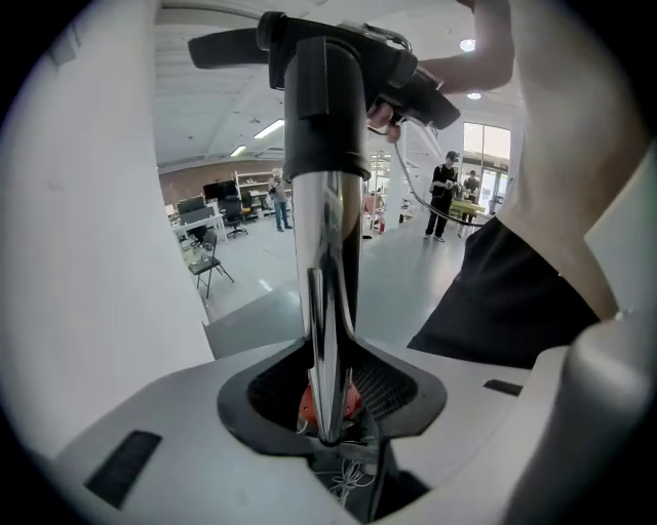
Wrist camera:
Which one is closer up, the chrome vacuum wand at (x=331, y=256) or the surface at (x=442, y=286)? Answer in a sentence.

Looking at the chrome vacuum wand at (x=331, y=256) and the surface at (x=442, y=286), what sits nearer the lens is the chrome vacuum wand at (x=331, y=256).

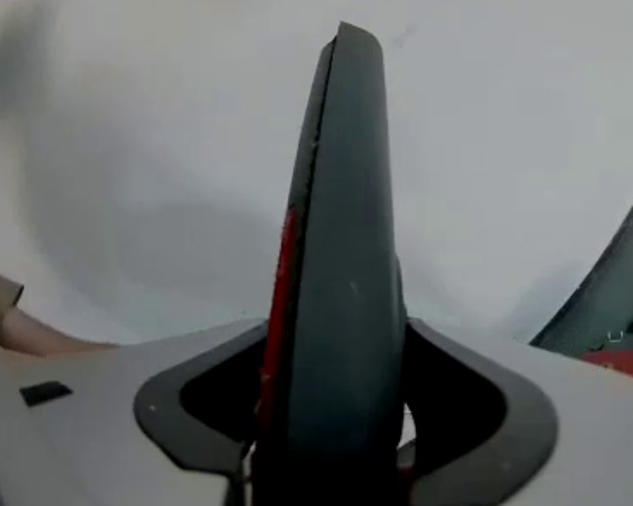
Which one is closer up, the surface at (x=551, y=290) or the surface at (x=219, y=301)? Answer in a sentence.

Looking at the surface at (x=551, y=290) and the surface at (x=219, y=301), what sits nearer the lens is the surface at (x=219, y=301).

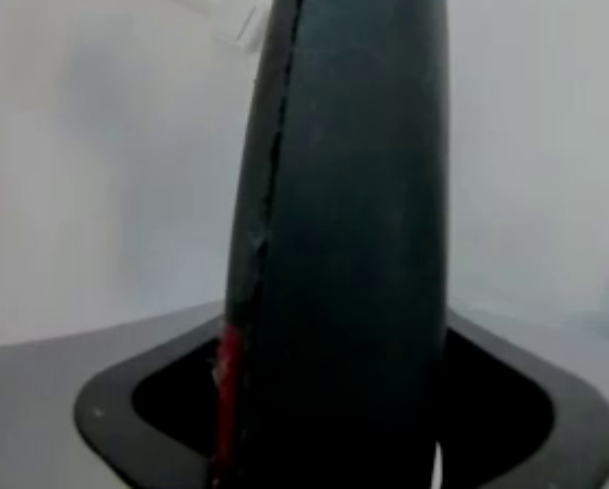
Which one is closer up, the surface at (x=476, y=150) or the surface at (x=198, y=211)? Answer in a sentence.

Looking at the surface at (x=476, y=150) and the surface at (x=198, y=211), what sits nearer the lens is the surface at (x=476, y=150).

